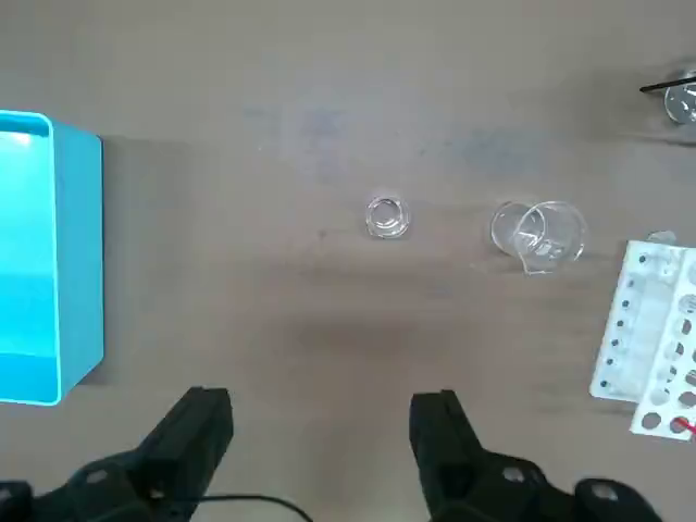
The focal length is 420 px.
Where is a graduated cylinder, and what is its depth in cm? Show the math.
Position in the image: (538, 233)
Edges: (491, 238), (585, 238)
Size in pixels = 585 - 491 = 94 px
Real size ~ 12.5 cm
Distance from the camera = focal length * real size / size in pixels = 420 * 12.5 / 94 = 55.9 cm
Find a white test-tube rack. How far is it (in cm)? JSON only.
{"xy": [653, 348], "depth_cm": 50.4}
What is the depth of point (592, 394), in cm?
57.9
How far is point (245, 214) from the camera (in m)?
0.539
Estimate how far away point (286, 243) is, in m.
0.546
